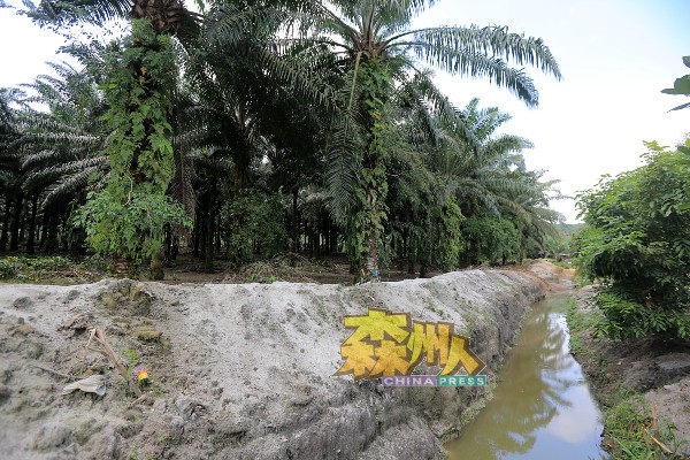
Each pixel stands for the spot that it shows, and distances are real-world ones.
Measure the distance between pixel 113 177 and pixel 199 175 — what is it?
10317mm

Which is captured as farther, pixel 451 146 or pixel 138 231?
pixel 451 146

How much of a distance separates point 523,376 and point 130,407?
8.39 meters

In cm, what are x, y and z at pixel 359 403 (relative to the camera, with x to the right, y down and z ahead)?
(17, 204, 458)

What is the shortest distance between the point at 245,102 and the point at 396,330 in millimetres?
6731

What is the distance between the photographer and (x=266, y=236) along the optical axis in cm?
1077

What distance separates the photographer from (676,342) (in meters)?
6.92

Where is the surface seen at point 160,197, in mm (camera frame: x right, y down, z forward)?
(-2935, -521, 6164)

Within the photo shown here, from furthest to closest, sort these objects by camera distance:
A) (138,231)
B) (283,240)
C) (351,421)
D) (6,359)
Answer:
(283,240), (138,231), (351,421), (6,359)

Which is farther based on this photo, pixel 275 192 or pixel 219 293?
pixel 275 192

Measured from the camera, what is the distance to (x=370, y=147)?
28.6ft

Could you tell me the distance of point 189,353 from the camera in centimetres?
404

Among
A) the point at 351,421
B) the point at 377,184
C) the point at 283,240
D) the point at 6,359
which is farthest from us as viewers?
the point at 283,240

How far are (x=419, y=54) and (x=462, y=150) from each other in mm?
6608

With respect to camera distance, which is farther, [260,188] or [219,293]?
[260,188]

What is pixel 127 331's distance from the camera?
3.92 m

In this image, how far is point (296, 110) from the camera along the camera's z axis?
9828 millimetres

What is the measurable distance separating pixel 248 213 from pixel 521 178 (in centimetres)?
1690

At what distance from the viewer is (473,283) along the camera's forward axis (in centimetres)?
1176

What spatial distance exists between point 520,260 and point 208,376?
3278 cm

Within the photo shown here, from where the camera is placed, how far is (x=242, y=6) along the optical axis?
7.54m

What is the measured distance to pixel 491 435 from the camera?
615 centimetres

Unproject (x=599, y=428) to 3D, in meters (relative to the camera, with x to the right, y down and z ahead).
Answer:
(4.10, 3.19, 6.23)
